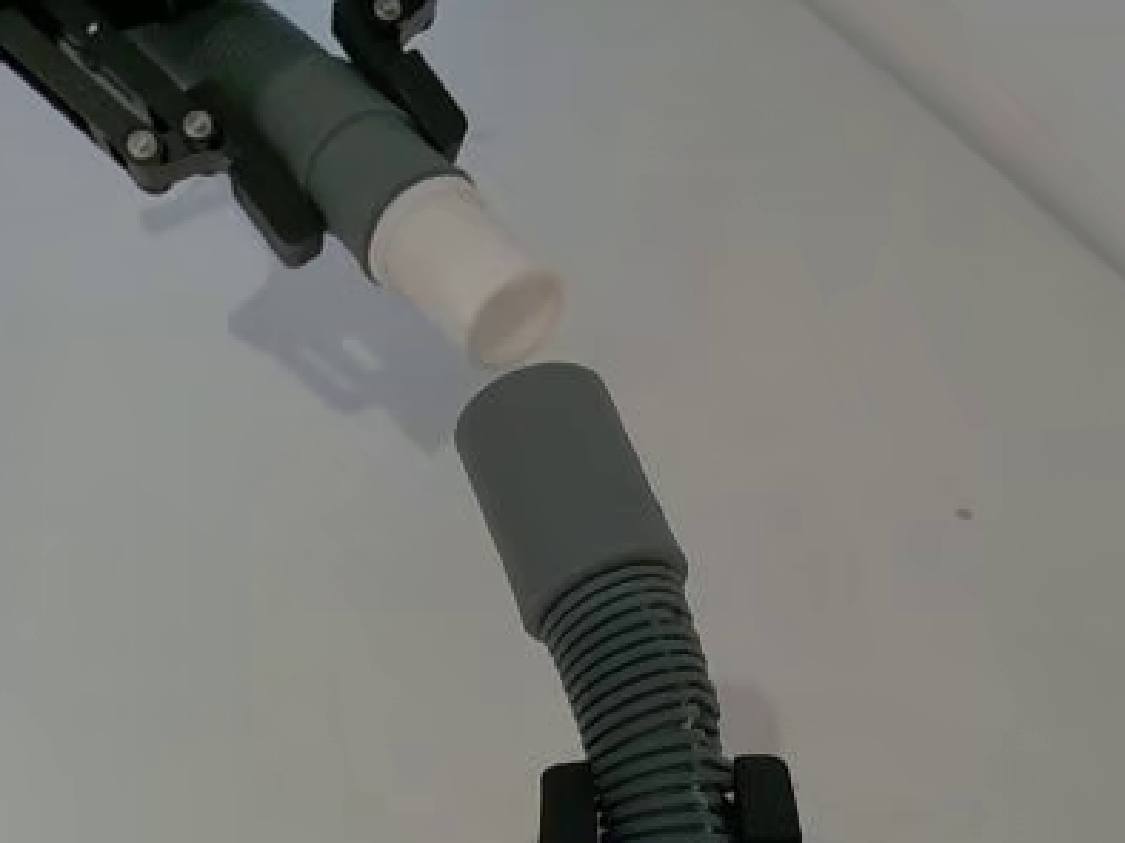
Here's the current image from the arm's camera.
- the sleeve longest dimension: 1.4 inches.
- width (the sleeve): 0.8 inches.
